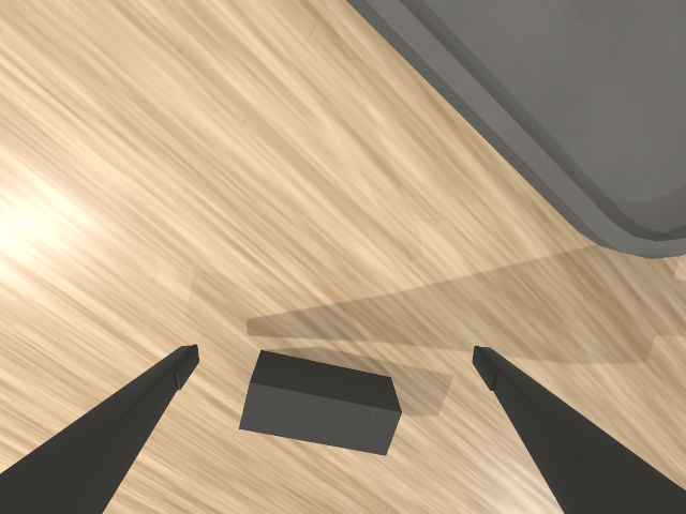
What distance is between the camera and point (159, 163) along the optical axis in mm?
127

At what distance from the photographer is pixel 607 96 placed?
126 millimetres

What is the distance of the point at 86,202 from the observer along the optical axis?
0.426ft

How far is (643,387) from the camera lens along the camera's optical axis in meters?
0.166

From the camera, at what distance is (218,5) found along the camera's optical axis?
11.5 cm

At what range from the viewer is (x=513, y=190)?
13.7 cm

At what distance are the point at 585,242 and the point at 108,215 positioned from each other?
19.5 cm

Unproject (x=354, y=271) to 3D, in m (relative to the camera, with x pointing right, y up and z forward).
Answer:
(0.005, -0.006, 0.143)

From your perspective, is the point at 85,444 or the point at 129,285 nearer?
the point at 85,444

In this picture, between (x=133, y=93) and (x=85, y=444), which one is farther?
(x=133, y=93)

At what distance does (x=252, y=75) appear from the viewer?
12.1cm

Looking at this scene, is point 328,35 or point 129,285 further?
point 129,285

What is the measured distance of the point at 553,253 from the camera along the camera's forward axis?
0.145 m

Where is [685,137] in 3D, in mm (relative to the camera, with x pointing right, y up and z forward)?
(133, 46, 132)

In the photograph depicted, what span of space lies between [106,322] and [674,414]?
0.274 meters

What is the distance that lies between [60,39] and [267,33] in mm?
70

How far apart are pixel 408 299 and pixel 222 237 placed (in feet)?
0.270
